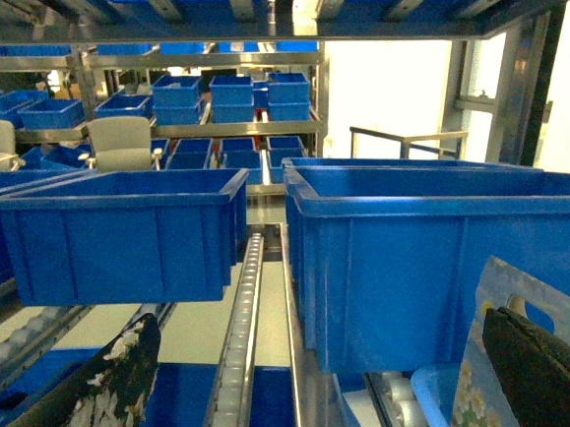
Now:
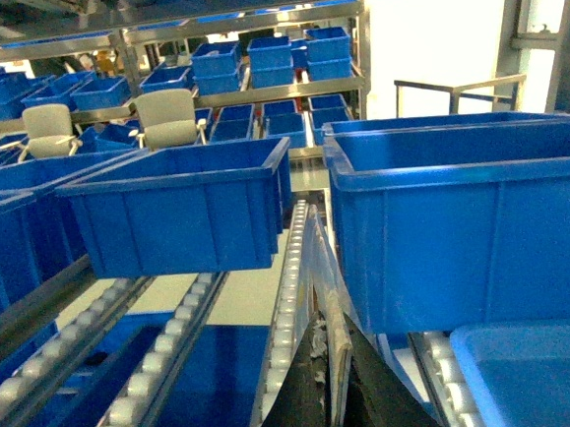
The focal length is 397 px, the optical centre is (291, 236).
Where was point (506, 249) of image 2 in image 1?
[468, 286]
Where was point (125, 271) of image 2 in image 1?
[57, 298]
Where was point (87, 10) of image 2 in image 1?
[43, 21]
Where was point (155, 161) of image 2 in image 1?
[102, 182]
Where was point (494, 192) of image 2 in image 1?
[456, 226]
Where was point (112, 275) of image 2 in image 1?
[42, 303]
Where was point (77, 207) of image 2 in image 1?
[7, 223]
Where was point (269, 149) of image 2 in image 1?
[227, 177]
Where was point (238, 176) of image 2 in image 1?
[193, 201]
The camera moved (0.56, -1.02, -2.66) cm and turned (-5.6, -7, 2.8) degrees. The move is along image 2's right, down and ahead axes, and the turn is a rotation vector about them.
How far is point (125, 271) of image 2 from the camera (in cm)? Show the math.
Same point in image 1: (57, 298)
Lens distortion: small
With the camera's turn undone = (57, 298) rotated by (5.6, 7, -2.8) degrees = (122, 266)
Shift in y = 266 - 271 = -5 px, too small to triangulate
Estimated depth ≈ 67.7 cm
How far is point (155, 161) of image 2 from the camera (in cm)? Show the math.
Same point in image 1: (102, 182)
Lens distortion: small
With the camera's turn undone = (102, 182) rotated by (5.6, 7, -2.8) degrees = (153, 153)
Shift in y = 153 - 161 = -8 px, too small to triangulate
Estimated depth ≈ 93.2 cm
